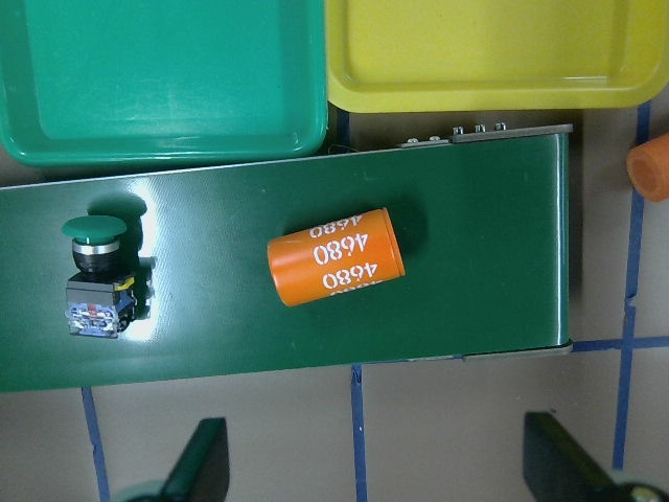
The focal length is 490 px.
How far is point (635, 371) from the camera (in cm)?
42.8
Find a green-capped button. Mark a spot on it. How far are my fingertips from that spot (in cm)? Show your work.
Where the fingertips would meet: pixel (372, 426), depth ≈ 16.0 cm
Green-capped button: pixel (96, 230), depth ≈ 31.8 cm
Forward = object depth − fingertip depth = 31.8 − 16.0 = 15.8 cm
Right of the fingertips ≈ -16.9 cm
Down from the fingertips ≈ -7.1 cm
Straight-line distance = √(forward² + right² + down²) = √(15.8² + (-16.9)² + (-7.1)²) = 24.2 cm
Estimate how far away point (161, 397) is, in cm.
43.8
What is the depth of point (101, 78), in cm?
37.7
